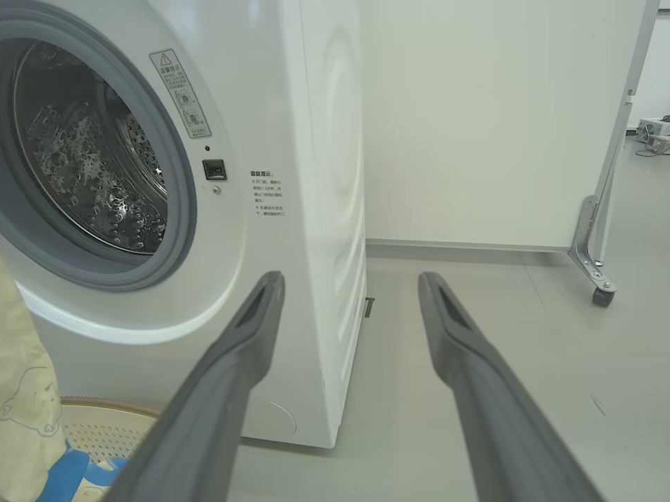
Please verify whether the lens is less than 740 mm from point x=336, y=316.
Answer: Yes
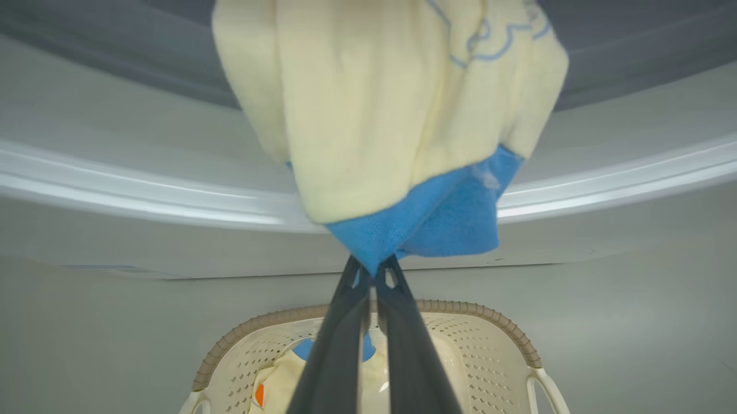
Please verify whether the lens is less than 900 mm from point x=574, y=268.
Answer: Yes
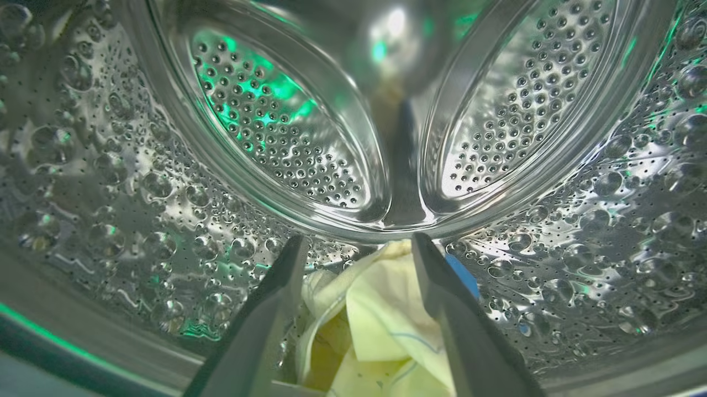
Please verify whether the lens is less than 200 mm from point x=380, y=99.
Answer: No
